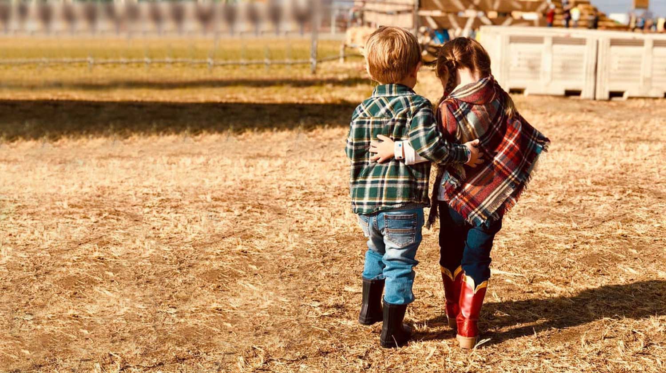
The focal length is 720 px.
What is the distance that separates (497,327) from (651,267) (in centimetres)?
154

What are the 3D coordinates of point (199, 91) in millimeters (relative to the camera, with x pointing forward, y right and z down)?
(14562, -2691, -1905)

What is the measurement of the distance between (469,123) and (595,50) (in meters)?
10.3

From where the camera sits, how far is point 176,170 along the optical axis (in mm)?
7766

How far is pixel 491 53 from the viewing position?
1319 cm

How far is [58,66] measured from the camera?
1516 centimetres

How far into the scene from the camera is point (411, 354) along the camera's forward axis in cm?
349

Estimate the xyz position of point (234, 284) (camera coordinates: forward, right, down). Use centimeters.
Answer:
(453, -62, 61)

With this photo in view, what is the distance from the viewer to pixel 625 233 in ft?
17.9

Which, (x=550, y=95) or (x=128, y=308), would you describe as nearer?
(x=128, y=308)

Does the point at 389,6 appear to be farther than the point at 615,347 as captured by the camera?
Yes

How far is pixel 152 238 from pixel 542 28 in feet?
34.4

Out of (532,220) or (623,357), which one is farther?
(532,220)

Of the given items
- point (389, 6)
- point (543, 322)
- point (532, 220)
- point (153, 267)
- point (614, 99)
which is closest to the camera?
point (543, 322)

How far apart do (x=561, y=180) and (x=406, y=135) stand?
4451 millimetres

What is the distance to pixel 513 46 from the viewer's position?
496 inches

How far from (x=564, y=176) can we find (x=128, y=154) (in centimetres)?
500

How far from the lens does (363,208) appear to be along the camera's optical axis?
324 cm

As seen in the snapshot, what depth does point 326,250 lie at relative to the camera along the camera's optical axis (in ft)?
16.9

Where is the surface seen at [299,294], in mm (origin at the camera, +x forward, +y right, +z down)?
(4348, -204, 646)

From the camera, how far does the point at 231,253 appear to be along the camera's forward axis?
16.8ft

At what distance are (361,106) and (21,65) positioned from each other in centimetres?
1190

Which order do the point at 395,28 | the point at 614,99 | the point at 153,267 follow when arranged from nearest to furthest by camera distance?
the point at 395,28, the point at 153,267, the point at 614,99
